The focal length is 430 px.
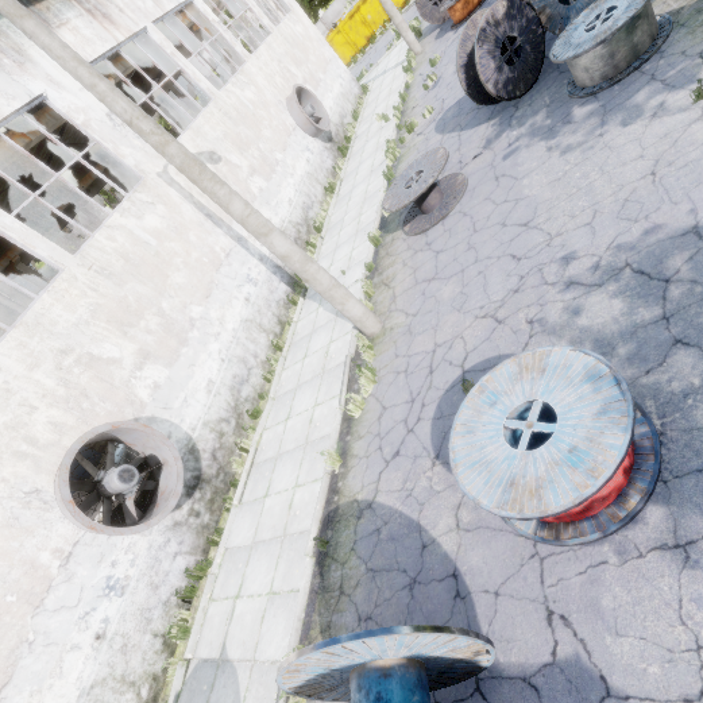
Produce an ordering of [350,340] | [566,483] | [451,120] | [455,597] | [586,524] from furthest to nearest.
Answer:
1. [451,120]
2. [350,340]
3. [455,597]
4. [586,524]
5. [566,483]

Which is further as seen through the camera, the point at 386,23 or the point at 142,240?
the point at 386,23

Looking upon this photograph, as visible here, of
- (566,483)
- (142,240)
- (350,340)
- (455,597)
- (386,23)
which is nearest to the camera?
(566,483)

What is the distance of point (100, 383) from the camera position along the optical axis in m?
9.63

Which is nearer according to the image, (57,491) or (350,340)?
(57,491)

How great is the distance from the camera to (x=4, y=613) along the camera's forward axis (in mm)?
7092

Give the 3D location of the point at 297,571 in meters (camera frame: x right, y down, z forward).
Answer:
(-0.90, 3.78, 7.22)

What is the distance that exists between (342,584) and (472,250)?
22.3ft

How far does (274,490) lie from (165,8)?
17.2m

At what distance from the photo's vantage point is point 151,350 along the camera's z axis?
10.8 meters

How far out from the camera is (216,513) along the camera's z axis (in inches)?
401

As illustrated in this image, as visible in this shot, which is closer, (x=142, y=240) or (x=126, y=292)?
(x=126, y=292)

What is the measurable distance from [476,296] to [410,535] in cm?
446

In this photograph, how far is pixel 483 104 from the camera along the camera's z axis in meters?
12.0

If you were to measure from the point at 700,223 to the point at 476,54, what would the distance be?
7611 mm

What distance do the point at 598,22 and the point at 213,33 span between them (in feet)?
69.9

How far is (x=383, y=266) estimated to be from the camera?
11650 millimetres

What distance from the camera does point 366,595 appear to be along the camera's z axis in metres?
5.89

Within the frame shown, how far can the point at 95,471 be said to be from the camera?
359 inches

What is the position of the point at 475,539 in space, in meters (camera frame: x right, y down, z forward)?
(1.58, 2.38, 5.19)

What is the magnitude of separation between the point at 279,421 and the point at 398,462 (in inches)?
182

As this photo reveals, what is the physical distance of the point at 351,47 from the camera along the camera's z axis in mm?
38431

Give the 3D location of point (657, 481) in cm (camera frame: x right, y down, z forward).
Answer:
(314, 133, 410)
